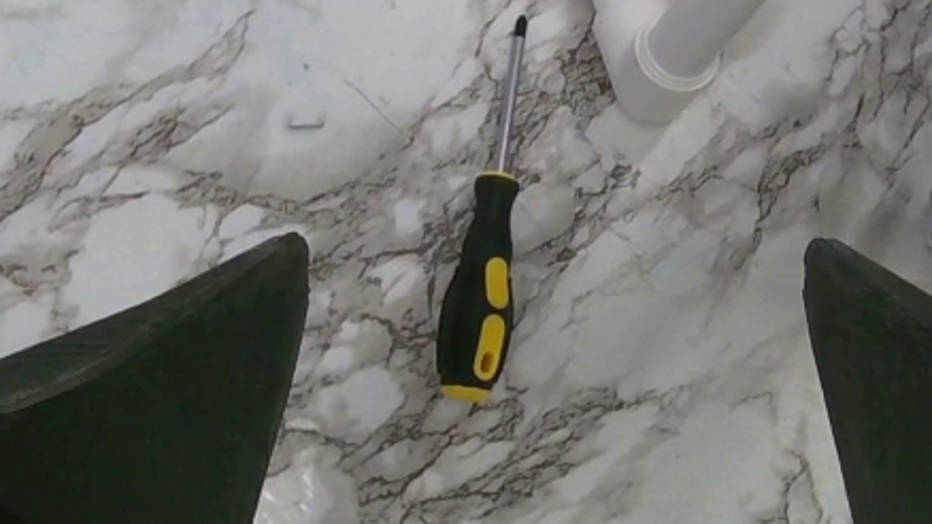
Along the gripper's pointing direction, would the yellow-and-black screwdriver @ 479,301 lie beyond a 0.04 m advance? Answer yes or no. Yes
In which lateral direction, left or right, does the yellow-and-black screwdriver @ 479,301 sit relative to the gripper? Left
